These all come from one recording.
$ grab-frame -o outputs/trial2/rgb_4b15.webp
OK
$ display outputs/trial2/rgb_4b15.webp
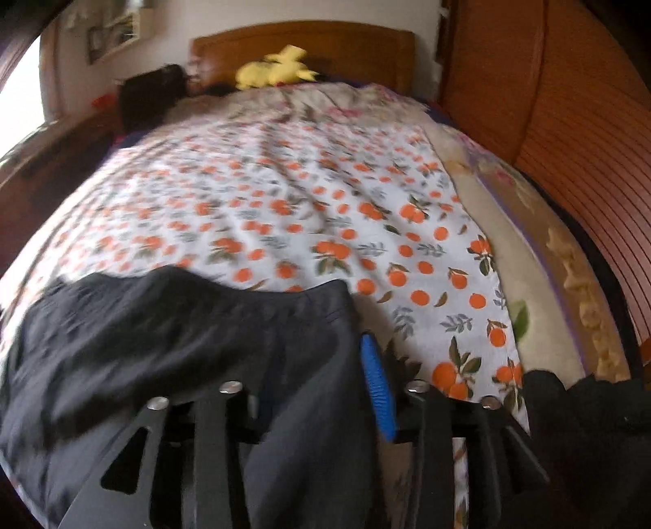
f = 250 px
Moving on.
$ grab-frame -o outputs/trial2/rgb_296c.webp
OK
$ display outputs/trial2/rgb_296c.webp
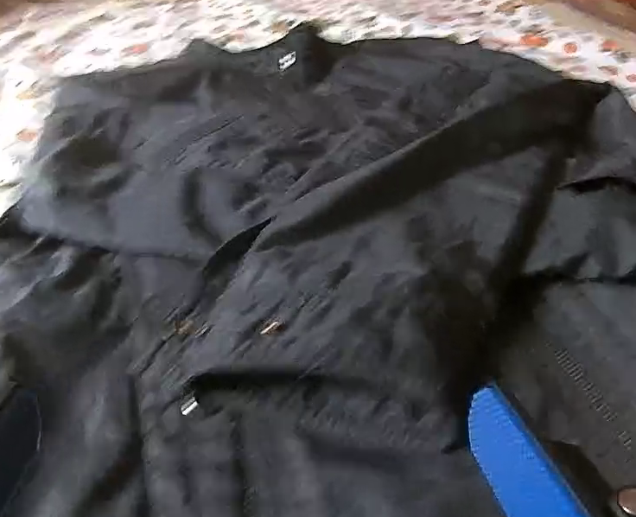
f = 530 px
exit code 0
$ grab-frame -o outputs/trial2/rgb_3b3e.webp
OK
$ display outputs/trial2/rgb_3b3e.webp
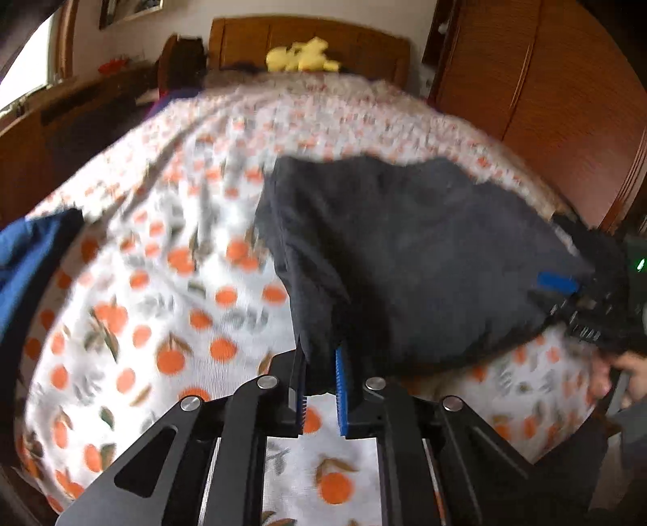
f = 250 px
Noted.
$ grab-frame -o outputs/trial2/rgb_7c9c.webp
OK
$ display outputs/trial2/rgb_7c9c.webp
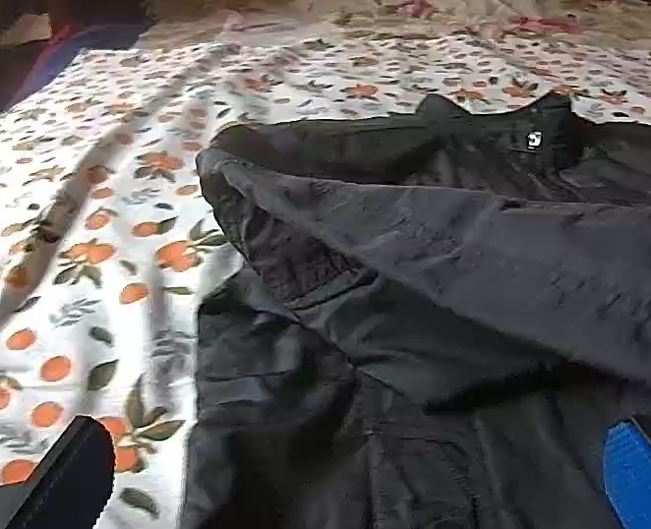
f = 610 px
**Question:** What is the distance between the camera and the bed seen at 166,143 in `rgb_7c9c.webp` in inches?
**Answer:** 23.2in

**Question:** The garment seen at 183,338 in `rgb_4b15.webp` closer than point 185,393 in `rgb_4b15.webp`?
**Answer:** no

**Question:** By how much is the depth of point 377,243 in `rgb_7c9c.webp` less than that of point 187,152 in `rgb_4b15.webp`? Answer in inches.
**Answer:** 12.0in

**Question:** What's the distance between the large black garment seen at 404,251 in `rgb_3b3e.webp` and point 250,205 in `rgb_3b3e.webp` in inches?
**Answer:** 7.4in

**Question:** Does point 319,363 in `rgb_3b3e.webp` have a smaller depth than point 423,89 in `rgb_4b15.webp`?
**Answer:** yes

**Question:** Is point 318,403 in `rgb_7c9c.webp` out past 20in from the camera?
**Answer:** no

